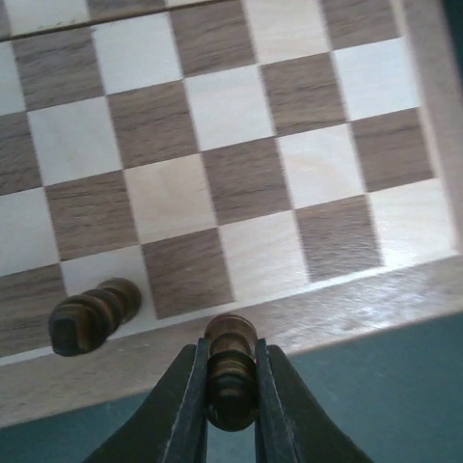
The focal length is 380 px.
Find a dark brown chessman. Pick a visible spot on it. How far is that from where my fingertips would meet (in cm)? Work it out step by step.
Where the fingertips would meet: at (233, 364), depth ≈ 9.6 cm
Dark brown chessman: at (87, 317), depth ≈ 9.4 cm
Ahead = object depth − fingertip depth = 9.4 − 9.6 = -0.2 cm
Right of the fingertips ≈ -3.6 cm
Down from the fingertips ≈ -1.2 cm
Total distance = √(ahead² + right² + down²) = √((-0.2)² + (-3.6)² + (-1.2)²) = 3.8 cm
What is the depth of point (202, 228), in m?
0.147
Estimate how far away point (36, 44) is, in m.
0.145
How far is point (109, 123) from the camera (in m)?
0.146
